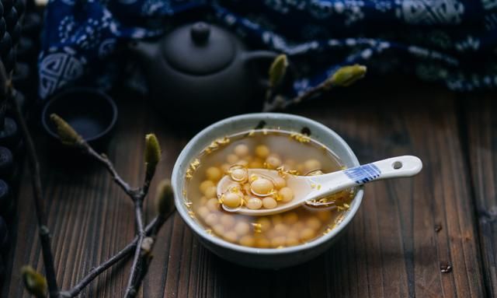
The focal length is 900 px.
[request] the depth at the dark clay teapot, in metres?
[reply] It's roughly 0.691m from the lens.
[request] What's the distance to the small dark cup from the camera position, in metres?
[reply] Looks like 0.723m.
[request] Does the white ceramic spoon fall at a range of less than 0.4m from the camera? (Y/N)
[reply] N
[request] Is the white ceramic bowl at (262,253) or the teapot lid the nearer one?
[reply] the white ceramic bowl
